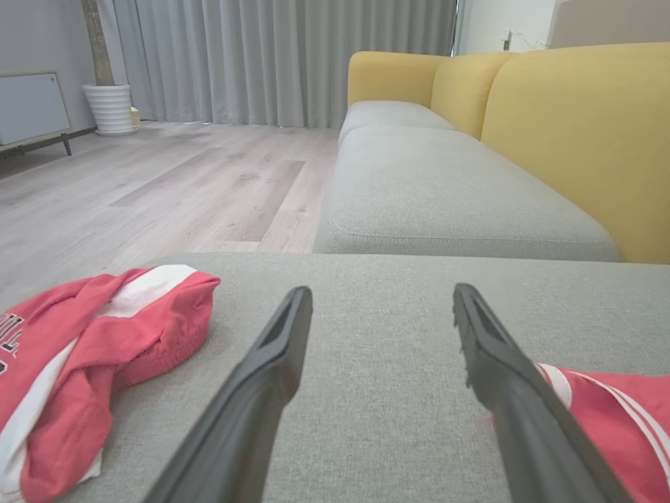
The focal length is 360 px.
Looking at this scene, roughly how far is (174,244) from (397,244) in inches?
38.48

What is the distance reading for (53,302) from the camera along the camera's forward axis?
11.45 inches

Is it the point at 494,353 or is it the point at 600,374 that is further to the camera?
the point at 600,374

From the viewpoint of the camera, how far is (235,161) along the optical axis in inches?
94.97

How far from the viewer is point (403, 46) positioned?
334.1cm

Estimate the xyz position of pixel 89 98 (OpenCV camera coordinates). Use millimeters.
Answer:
(-1890, -1188, 2994)

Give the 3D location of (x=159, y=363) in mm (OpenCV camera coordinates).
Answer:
(-128, 83, 275)

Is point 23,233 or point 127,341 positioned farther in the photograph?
point 23,233

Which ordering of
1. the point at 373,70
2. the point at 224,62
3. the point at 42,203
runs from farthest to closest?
the point at 224,62, the point at 373,70, the point at 42,203

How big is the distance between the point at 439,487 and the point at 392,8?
12.586 ft

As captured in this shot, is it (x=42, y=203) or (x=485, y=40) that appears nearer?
(x=42, y=203)

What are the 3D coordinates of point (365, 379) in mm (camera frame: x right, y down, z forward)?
(23, 95, 263)

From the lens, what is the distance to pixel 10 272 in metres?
1.17

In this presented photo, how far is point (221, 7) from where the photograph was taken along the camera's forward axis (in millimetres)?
3328

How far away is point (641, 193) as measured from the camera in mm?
601

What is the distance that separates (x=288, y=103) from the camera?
3.62 m

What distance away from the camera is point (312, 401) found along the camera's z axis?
9.77 inches

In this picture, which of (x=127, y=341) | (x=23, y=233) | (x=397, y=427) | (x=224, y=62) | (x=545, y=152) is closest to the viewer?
(x=397, y=427)

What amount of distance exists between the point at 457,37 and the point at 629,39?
95.86 inches

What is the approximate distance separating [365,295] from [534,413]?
305mm

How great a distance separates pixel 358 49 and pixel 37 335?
3704 mm

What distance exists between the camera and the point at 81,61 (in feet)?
9.85

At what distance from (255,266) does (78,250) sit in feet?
3.78
